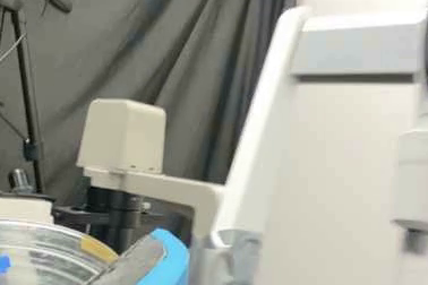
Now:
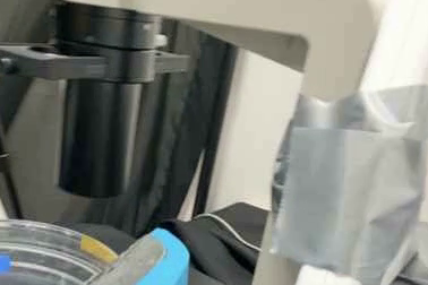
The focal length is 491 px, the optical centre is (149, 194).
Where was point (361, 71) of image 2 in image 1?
[213, 222]
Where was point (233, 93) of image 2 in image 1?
hidden
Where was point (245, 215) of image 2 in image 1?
out of view
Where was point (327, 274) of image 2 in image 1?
out of view
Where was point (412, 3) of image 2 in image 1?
[230, 194]
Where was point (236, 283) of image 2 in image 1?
out of view
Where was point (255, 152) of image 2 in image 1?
out of view
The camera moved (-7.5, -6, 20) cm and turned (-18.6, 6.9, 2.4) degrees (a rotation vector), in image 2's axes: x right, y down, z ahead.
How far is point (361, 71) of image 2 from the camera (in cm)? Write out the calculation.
In image 1: (213, 222)
Lens distortion: small
Corrected for the turn = (213, 222) rotated by (18.6, -6.9, -2.4) degrees = (152, 58)
Disparity in x = 152 - 361 = -209 px
Pixels from centre = 152 - 149 = 3 px
Depth = (focal length * move right - pixels from centre * move ahead) / disparity = (491 * (-7.5) - 3 * 20) / (-209) = (-3682.5 - 60) / (-209) = -3742.5 / (-209) = 17.9 cm
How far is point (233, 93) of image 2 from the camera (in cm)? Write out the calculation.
In image 1: hidden, so can't triangulate
Depth: about 105.6 cm
